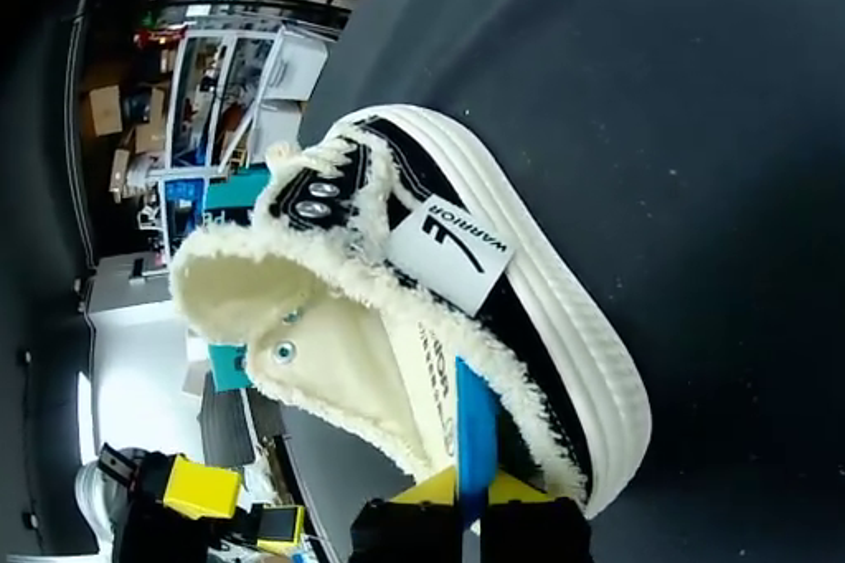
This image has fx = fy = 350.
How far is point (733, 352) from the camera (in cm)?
8.4
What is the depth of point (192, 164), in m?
1.84
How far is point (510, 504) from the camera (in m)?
0.07
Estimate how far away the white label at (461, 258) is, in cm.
10.7
